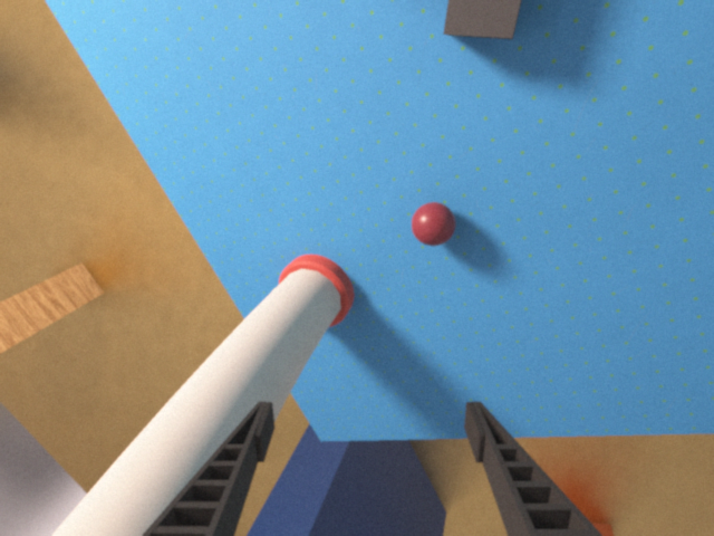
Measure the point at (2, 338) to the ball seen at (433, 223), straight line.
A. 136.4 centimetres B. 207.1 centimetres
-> B
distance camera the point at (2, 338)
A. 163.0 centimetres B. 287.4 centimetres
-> A
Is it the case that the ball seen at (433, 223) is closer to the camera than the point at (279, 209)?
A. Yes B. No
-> A
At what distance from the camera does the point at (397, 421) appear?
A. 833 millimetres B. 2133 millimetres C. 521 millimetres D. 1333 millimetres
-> C
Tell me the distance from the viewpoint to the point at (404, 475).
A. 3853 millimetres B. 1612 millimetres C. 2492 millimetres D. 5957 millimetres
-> B
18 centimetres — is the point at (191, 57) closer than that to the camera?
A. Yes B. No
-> B
